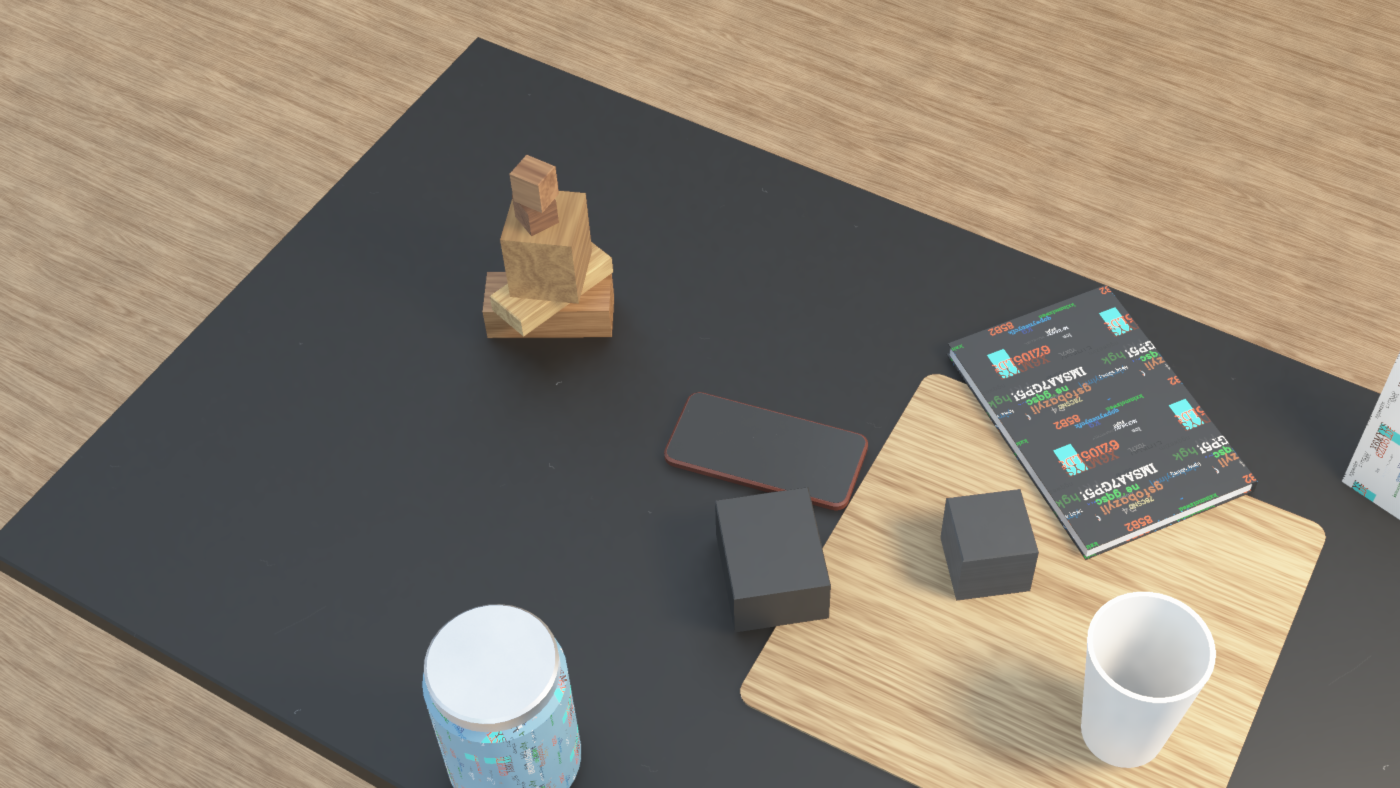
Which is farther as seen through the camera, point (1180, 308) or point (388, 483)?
point (1180, 308)

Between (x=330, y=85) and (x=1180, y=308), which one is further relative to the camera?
(x=330, y=85)

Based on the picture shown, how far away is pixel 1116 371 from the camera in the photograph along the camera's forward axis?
4.439 feet

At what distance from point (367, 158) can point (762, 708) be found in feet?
2.030

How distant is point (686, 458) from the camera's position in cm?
132.5

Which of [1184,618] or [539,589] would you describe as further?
[539,589]

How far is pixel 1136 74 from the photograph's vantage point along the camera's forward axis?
8.272ft

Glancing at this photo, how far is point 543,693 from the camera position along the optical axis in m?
1.073

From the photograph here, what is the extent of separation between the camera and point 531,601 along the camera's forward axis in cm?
126.4

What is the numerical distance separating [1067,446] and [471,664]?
0.481 meters

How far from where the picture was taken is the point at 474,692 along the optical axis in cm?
107.3

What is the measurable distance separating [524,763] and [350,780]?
858 mm

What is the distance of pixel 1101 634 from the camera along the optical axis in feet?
3.721

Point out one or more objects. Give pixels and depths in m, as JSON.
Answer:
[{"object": "jar", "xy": [501, 701], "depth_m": 1.069}]

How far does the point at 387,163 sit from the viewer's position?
1.531 meters

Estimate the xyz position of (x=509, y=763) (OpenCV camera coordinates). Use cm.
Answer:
(-11.6, 22.5, 109.9)

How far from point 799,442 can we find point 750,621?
0.160 meters

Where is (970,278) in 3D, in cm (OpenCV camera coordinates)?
(21.5, -9.2, 143.4)
